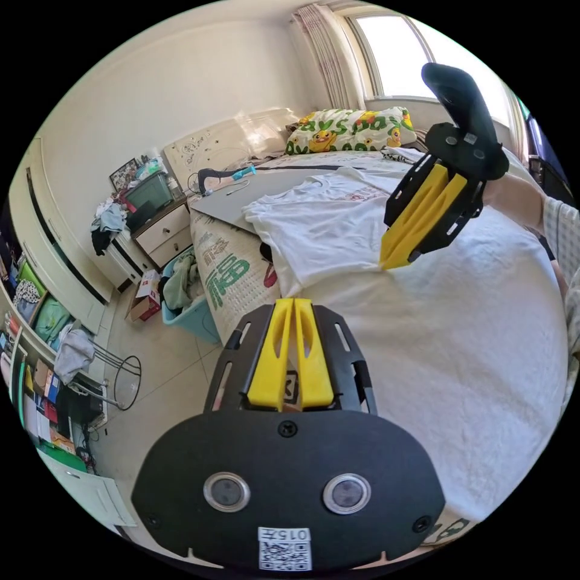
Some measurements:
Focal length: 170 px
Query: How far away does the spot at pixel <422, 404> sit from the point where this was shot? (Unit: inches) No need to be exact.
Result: 4in
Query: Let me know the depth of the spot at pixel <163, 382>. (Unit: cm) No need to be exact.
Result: 73cm
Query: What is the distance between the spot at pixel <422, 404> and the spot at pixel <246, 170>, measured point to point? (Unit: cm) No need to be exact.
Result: 150cm
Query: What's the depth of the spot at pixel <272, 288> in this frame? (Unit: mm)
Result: 239mm
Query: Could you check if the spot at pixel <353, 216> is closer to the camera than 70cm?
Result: yes
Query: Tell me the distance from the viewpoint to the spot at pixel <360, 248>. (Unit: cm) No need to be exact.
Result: 23cm
